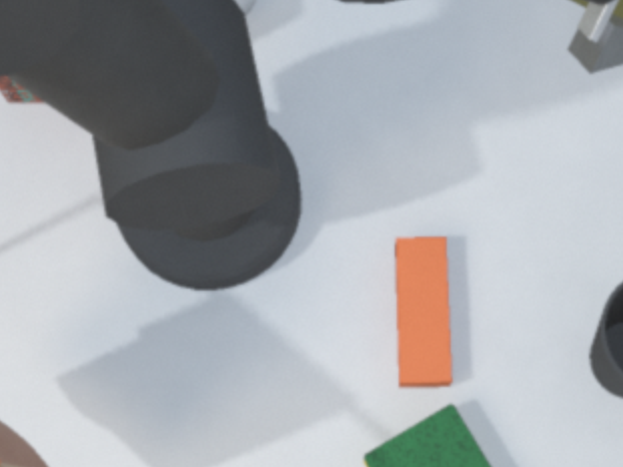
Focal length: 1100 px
(1) What's the range from the camera to the point at (239, 335)?
Solution: 31.8 in
(2) Camera distance of the point at (201, 251)?
Solution: 31.1 in
(3) How far is the point at (233, 245) from where the picture was taken?
Solution: 31.2 in
(4) Can you see whether the point at (393, 265) or the point at (129, 83) is farther from the camera?
Solution: The point at (393, 265)
(5) Can you measure the point at (393, 265) to the point at (233, 245)?
Solution: 4.8 in
(6) If I drew a straight line from the point at (129, 83) to the point at (201, 251), how long would it be?
Solution: 10.1 in
